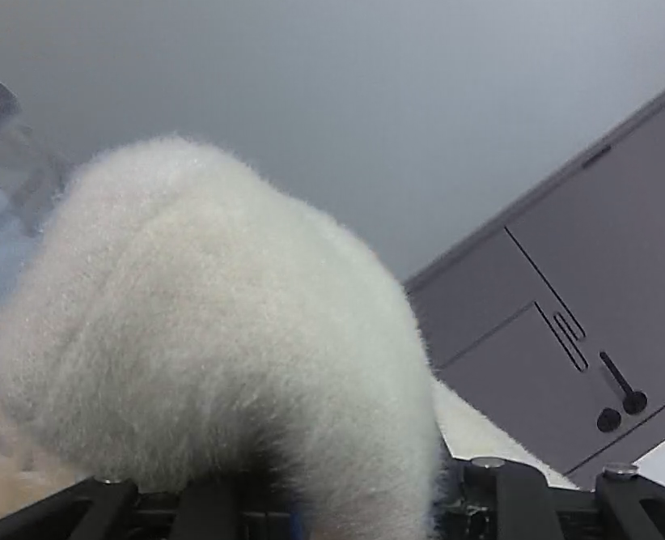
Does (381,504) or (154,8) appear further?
(154,8)

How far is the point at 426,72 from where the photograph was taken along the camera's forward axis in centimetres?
164.9

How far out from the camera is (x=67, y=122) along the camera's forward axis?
156.7 centimetres

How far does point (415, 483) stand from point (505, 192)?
74.43 inches

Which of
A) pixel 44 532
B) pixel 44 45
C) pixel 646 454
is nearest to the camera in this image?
pixel 44 532

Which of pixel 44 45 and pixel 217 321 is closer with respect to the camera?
pixel 217 321

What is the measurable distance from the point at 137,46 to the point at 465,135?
98.0 centimetres

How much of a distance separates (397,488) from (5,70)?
5.750 ft

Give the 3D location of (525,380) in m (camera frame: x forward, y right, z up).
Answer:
(1.441, 0.476, -0.271)

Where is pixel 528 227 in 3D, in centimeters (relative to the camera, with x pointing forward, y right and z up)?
(181.7, 60.4, 13.6)

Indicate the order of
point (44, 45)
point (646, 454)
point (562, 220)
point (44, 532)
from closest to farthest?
1. point (44, 532)
2. point (646, 454)
3. point (44, 45)
4. point (562, 220)

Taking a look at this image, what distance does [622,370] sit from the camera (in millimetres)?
1242

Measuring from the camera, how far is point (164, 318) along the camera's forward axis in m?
0.09

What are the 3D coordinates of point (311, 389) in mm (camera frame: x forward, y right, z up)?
(95, -3, -19)

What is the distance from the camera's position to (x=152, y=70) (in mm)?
1538

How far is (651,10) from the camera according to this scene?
1.60m

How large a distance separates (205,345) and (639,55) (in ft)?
6.56

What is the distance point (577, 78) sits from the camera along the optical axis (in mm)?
1706

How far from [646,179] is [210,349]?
177.1cm

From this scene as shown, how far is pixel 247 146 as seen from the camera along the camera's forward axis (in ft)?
5.57

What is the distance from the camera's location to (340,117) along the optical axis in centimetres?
168.9

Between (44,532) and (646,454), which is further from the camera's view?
(646,454)

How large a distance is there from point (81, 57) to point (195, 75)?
0.33 metres
